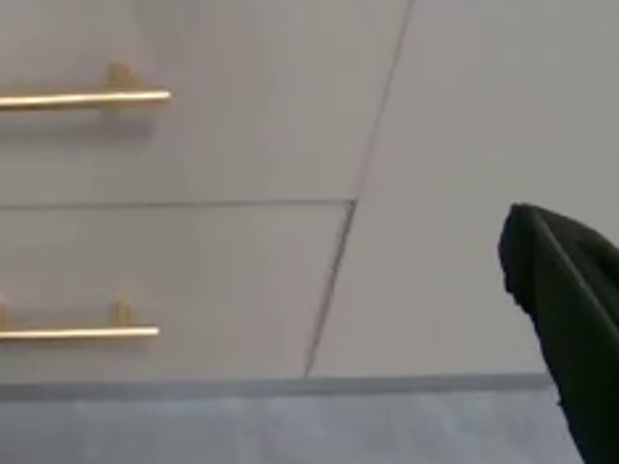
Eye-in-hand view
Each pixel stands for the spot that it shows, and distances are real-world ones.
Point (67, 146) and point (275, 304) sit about 22.4 centimetres from each other.
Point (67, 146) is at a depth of 50.2 centimetres.
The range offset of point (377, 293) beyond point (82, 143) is 16.9 centimetres.
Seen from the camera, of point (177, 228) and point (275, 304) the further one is point (275, 304).
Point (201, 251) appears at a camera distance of 59.7 centimetres.
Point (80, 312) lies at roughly 62.4 centimetres from the camera.
